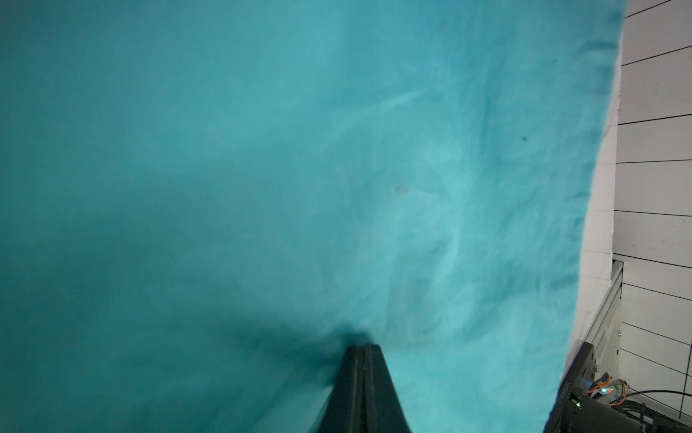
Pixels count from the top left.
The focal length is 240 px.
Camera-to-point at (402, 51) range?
The distance between the lens and the point at (402, 51) is 75 mm.
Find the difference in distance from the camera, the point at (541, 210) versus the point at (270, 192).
Taking the point at (270, 192) as the reference, the point at (541, 210) is farther away by 38 mm.
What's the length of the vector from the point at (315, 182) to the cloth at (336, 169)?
The Euclidean distance from the point at (315, 182) to the cloth at (336, 169) measures 7 mm.
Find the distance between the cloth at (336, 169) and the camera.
The z-distance from the camera to the cloth at (336, 169) is 73 mm.
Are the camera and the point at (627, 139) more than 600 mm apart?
no
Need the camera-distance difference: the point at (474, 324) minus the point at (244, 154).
Along the depth axis, the point at (474, 324) lies beyond the point at (244, 154) by 44 mm.
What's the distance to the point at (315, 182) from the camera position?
The point at (315, 182) sits 71 mm from the camera.
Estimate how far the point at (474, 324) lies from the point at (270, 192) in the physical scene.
A straight line from the point at (270, 192) to the point at (474, 324) would be 99 mm long.
